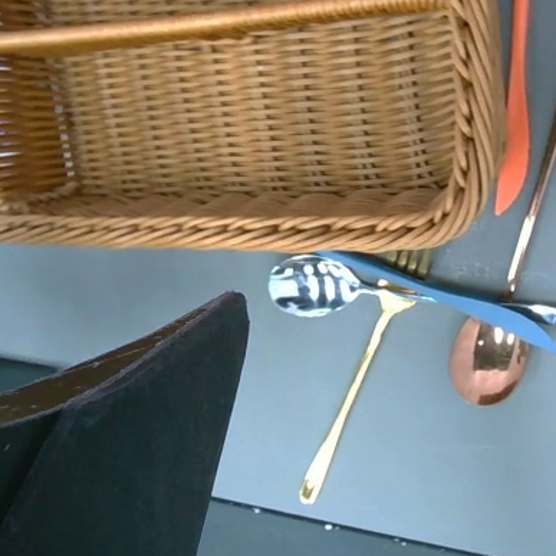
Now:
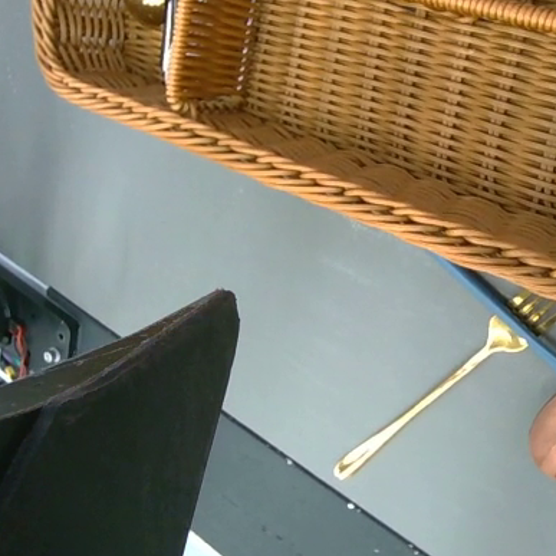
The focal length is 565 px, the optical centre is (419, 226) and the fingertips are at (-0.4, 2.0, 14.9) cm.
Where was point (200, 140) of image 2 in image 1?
[37, 230]
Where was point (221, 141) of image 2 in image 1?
[57, 223]
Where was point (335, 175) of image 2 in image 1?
[171, 216]
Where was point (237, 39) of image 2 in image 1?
[50, 128]
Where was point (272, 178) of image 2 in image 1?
[113, 240]
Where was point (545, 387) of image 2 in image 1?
[448, 327]
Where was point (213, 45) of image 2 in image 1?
[25, 140]
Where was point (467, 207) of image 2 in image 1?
[301, 203]
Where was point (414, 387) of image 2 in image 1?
[339, 380]
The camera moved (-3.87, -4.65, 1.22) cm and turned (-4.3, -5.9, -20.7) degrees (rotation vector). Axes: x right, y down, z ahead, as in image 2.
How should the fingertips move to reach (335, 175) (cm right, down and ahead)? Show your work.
Same point in image 1: (171, 216)
Lens distortion: small
Without the rotation = (171, 216) rotated by (4.3, 5.9, 20.7) degrees = (261, 101)
Shift in x = 261 - 335 = -74 px
Pixels from centre = 261 - 419 = -158 px
Depth = (focal length · move right - pixels from centre · move ahead) / shift = (565 · (-3.87) - (-158) · 1.22) / (-74) = (-2186.55 - (-192.76)) / (-74) = -1993.79 / (-74) = 26.9 cm
Right of the camera = (x - centre x) · depth / focal length = (335 - 419) · 26.9 / 565 = -4.0 cm
Down from the camera = (y - centre y) · depth / focal length = (175 - 226) · 26.9 / 565 = -2.4 cm
From the fingertips = (right, down, depth) - fingertips = (-4.0, -2.4, 26.9) - (-0.4, 2.0, 14.9) = (-3.6, -4.4, 12.0) cm
Between the fingers? no
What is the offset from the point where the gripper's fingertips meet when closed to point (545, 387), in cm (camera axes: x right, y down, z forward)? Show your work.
Same point in image 1: (448, 327)
Lens distortion: small
Without the rotation = (448, 327) rotated by (4.3, 5.9, 20.7) degrees = (475, 299)
Shift in y = 299 - 387 = -88 px
Pixels from centre = 299 - 226 = 73 px
Depth = (focal length · move down - pixels from centre · move ahead) / shift = (565 · (-4.65) - 73 · 1.22) / (-88) = (-2627.25 - 89.06) / (-88) = -2716.31 / (-88) = 30.9 cm
Right of the camera = (x - centre x) · depth / focal length = (545 - 419) · 30.9 / 565 = 6.9 cm
Down from the camera = (y - centre y) · depth / focal length = (387 - 226) · 30.9 / 565 = 8.8 cm
From the fingertips = (right, down, depth) - fingertips = (6.9, 8.8, 30.9) - (-0.4, 2.0, 14.9) = (7.3, 6.8, 16.0) cm
Between the fingers? no
